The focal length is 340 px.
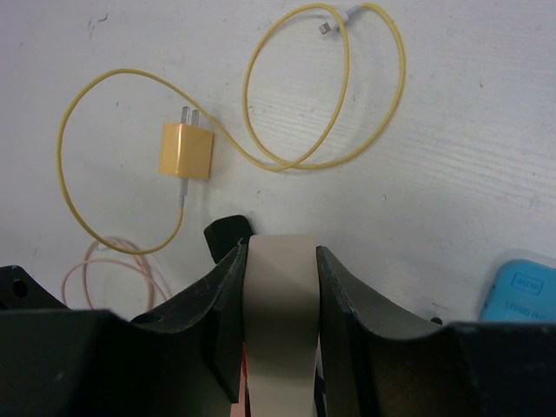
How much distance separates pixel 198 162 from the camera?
28.6 cm

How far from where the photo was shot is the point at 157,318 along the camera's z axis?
0.240 ft

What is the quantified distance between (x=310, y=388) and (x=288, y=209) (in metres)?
0.155

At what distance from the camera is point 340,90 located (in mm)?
250

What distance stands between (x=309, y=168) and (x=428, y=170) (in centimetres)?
8.5

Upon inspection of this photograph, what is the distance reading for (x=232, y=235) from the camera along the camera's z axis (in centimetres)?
27.2

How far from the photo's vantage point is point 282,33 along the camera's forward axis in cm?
26.7

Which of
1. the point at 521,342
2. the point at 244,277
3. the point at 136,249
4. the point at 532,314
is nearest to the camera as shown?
the point at 521,342

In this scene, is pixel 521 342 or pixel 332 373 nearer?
pixel 521 342

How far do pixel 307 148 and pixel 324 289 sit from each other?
6.69 inches

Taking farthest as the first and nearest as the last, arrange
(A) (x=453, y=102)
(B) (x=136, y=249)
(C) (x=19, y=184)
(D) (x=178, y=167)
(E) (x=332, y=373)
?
(C) (x=19, y=184), (B) (x=136, y=249), (D) (x=178, y=167), (A) (x=453, y=102), (E) (x=332, y=373)

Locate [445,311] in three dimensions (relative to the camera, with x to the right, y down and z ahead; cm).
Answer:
(10.9, 6.6, 23.0)

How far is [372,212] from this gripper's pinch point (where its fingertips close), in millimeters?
118

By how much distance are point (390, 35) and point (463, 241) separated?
149 mm

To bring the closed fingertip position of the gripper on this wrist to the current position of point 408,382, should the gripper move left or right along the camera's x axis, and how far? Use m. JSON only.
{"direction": "right", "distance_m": 0.019}

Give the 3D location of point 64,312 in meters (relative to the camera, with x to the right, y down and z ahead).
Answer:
(-0.023, 0.010, 0.035)

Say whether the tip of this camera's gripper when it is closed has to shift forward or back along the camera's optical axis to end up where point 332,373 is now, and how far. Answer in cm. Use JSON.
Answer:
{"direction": "back", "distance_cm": 5.1}

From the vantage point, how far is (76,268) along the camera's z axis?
385 mm

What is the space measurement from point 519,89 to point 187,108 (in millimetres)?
234

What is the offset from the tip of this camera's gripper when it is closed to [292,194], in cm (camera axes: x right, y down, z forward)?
(0.7, -3.4, 12.2)

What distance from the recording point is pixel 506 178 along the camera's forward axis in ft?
0.692

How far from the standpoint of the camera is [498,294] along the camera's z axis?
0.203 m

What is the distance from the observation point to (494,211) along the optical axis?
0.215m

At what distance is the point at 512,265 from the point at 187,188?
0.258m

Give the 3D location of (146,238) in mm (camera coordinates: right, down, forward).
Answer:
(-138, 24, 338)

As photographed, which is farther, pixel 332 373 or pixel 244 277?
pixel 244 277

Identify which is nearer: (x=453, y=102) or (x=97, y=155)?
(x=453, y=102)
